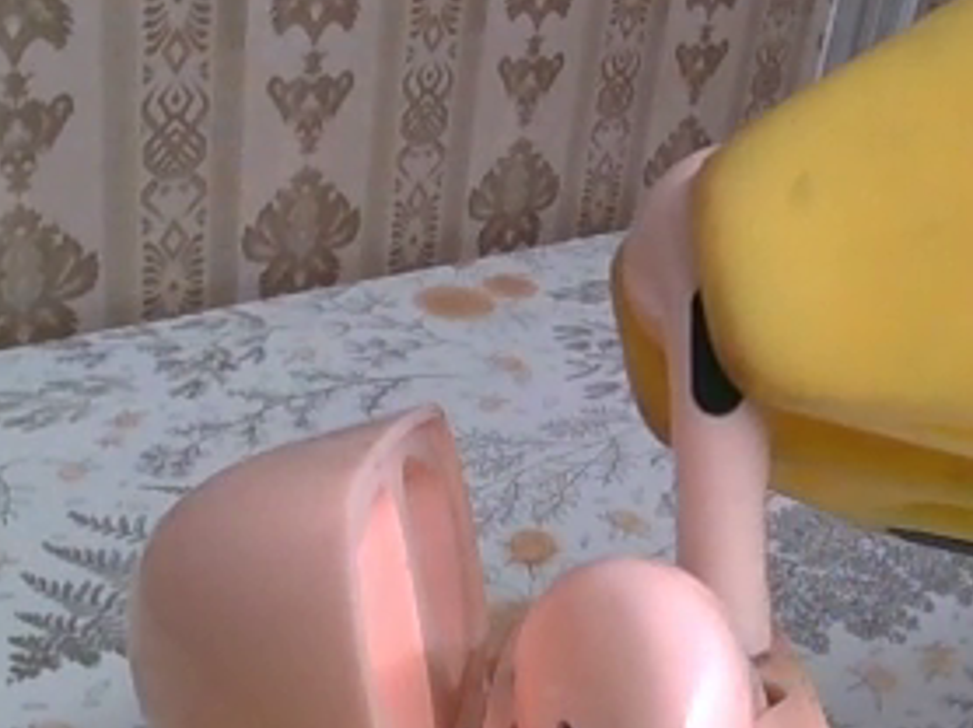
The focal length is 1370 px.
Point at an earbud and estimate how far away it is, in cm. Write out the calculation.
Position in the image: (635, 684)
Edges: (516, 682), (754, 682)
Span in the image = 754 − 516 = 238 px
Physical span ≈ 1.2 cm
Distance from the camera = focal length × physical span / span in the image = 1370 × 1.2 / 238 = 6.9 cm
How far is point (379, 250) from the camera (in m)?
0.725
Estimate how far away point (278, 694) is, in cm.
6.3
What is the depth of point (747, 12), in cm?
86.3
